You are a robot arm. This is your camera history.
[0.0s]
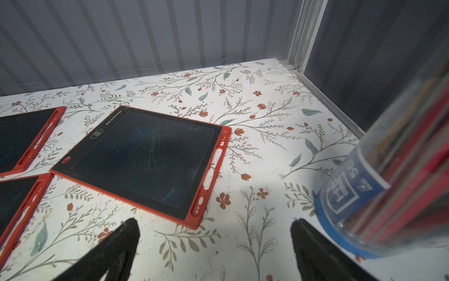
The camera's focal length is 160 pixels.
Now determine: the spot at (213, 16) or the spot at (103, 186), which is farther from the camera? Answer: The spot at (213, 16), it's more distant.
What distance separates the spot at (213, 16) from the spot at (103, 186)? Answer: Roughly 0.368 meters.
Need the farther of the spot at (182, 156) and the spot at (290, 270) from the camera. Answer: The spot at (182, 156) is the more distant one.
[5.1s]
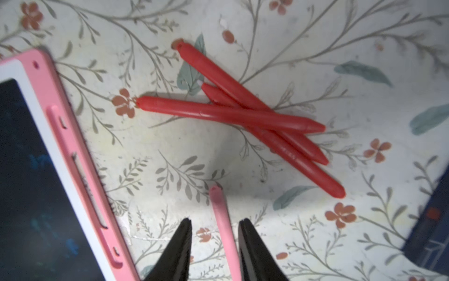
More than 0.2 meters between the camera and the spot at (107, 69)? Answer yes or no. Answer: no
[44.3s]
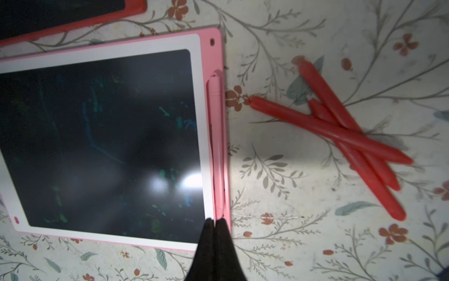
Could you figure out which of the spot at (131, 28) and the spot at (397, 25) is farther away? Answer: That would be the spot at (131, 28).
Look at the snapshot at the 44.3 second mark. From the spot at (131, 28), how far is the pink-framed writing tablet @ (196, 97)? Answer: roughly 0.073 meters
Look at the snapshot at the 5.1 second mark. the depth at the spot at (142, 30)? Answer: Around 0.095 meters.
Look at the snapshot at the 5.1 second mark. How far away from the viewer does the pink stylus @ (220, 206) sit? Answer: Close to 0.112 meters.
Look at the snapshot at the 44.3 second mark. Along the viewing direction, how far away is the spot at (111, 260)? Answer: Estimated at 0.193 meters.
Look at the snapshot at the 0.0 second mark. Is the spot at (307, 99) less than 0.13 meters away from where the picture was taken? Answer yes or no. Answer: no
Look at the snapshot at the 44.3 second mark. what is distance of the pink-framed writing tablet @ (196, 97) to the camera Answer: Approximately 0.125 meters.
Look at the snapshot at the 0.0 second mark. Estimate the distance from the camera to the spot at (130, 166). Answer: Close to 0.212 meters.
